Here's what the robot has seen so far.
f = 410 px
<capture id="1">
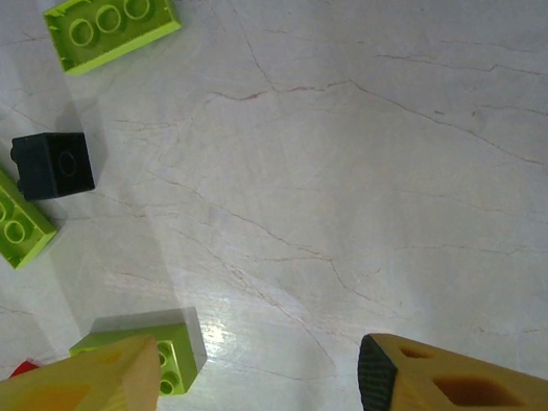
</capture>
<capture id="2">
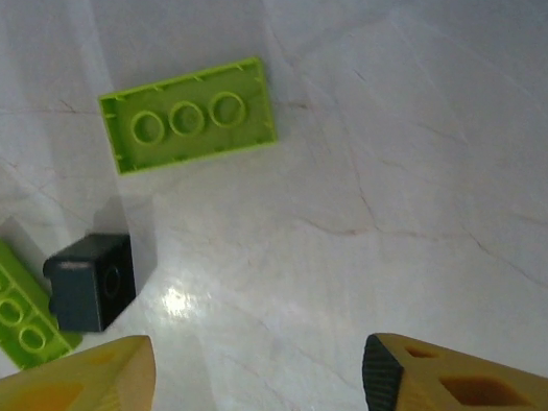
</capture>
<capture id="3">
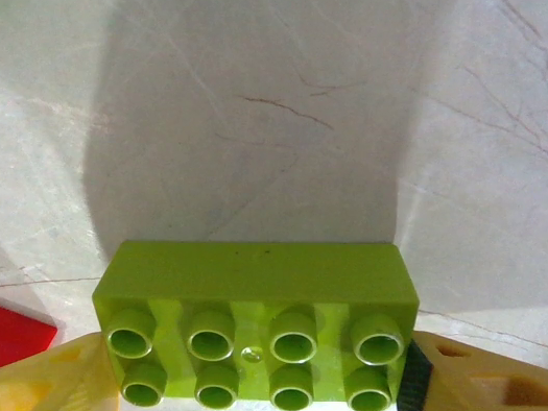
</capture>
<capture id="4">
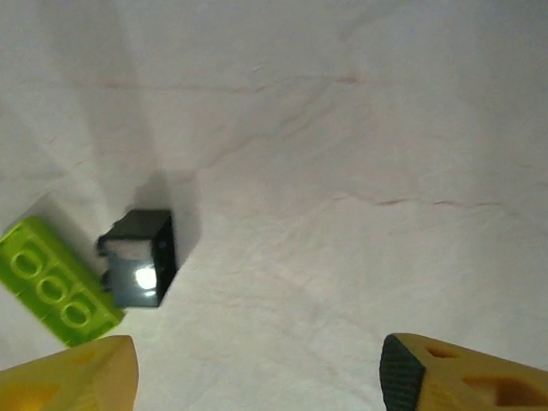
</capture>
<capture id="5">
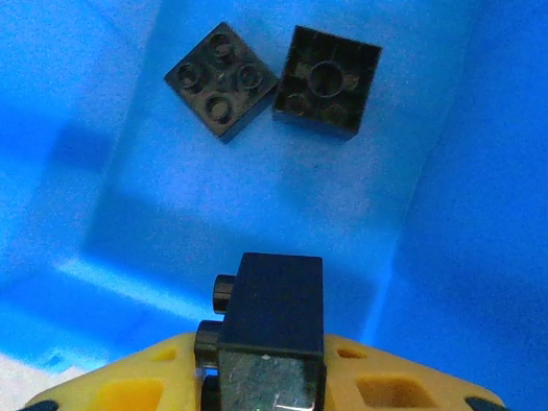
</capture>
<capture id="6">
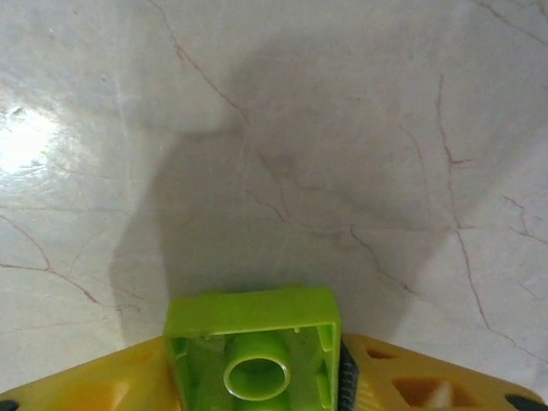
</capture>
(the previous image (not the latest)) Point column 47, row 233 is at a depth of 142 millimeters.
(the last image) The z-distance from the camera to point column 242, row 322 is 73 millimeters.
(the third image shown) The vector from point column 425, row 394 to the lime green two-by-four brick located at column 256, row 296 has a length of 39 millimeters.
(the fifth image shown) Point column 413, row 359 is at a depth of 136 millimeters.
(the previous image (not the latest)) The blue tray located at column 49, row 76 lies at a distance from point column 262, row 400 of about 108 millimeters.
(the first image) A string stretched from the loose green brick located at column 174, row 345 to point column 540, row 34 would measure 220 millimeters.
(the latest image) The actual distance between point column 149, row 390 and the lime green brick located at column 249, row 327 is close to 19 millimeters.
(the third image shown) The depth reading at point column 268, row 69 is 75 millimeters.
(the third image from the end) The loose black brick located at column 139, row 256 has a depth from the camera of 154 millimeters.
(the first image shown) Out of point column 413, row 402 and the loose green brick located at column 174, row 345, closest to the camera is point column 413, row 402.
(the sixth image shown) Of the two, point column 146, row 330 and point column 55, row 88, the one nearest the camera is point column 55, row 88.
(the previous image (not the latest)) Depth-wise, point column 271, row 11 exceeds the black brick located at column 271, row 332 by 96 millimeters.
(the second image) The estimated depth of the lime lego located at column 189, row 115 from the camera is 154 millimeters.
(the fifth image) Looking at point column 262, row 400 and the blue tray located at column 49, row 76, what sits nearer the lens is point column 262, row 400.
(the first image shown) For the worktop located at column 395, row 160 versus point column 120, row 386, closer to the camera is point column 120, row 386.
